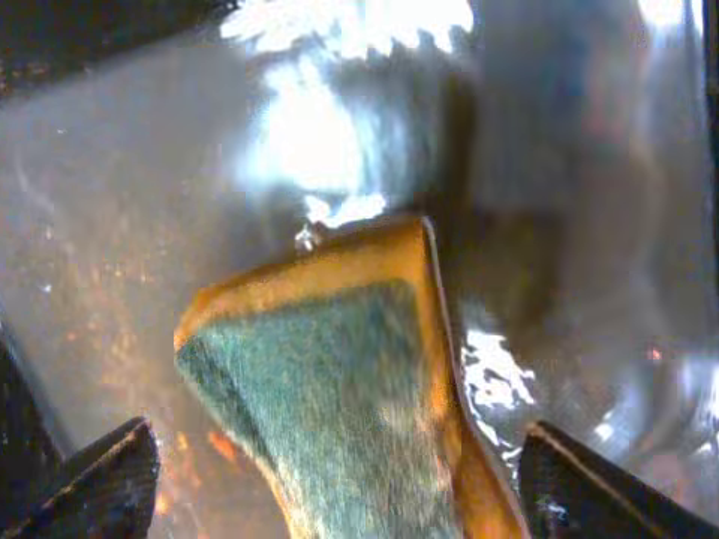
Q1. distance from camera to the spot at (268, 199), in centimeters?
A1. ~10.7 centimeters.

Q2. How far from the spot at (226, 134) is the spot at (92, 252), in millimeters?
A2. ~46 millimeters.

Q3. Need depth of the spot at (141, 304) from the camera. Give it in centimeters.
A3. ~11.9 centimeters.

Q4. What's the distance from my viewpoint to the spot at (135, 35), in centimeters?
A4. ~9.6 centimeters.

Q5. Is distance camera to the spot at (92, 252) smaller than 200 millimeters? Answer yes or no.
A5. Yes.

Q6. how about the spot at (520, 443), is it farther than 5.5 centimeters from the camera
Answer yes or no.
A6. Yes.

